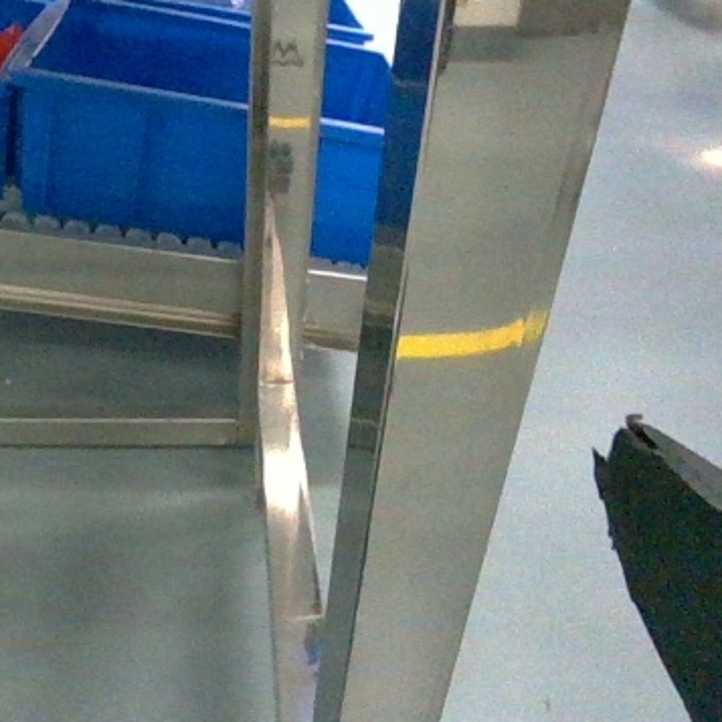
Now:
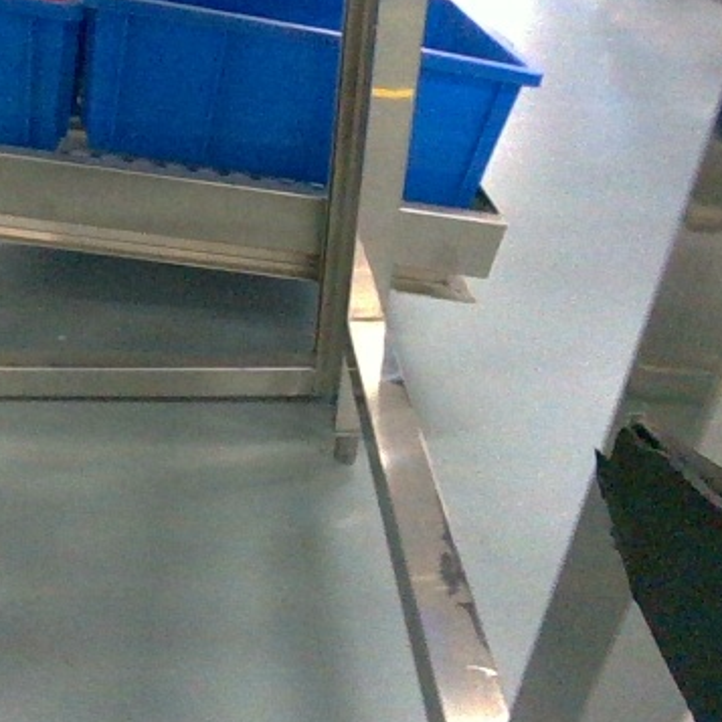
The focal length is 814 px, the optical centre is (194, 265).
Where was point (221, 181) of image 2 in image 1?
[145, 245]
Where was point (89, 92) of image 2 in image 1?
[21, 158]
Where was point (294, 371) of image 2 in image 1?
[218, 422]
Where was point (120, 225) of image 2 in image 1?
[51, 285]
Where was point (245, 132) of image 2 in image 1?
[171, 196]
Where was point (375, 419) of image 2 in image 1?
[270, 483]
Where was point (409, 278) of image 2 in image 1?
[329, 333]
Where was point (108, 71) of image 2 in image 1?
[37, 141]
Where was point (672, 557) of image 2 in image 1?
on the gripper
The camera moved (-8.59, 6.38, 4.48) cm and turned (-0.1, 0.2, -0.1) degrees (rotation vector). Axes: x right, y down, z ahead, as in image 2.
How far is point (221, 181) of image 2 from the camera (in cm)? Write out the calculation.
Match in image 1: (145, 245)
Lens distortion: small
Without the rotation = (145, 245) rotated by (0.1, -0.2, 0.1) degrees = (142, 243)
Shift in x = 142 − 221 = -79 px
Pixels from centre = 142 − 194 = -52 px
Depth = (focal length × move right − pixels from centre × move ahead) ÷ shift = (814 × (-8.59) − (-52) × 4.48) ÷ (-79) = (-6992.26 − (-232.96)) ÷ (-79) = -6759.3 ÷ (-79) = 85.6 cm
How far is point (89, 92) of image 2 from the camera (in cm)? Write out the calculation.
Match in image 1: (21, 158)
Lens distortion: small
Without the rotation = (21, 158) rotated by (0.1, -0.2, 0.1) degrees = (18, 156)
Shift in x = 18 − 89 = -71 px
Pixels from centre = 18 − 194 = -176 px
Depth = (focal length × move right − pixels from centre × move ahead) ÷ shift = (814 × (-8.59) − (-176) × 4.48) ÷ (-71) = (-6992.26 − (-788.48)) ÷ (-71) = -6203.78 ÷ (-71) = 87.4 cm
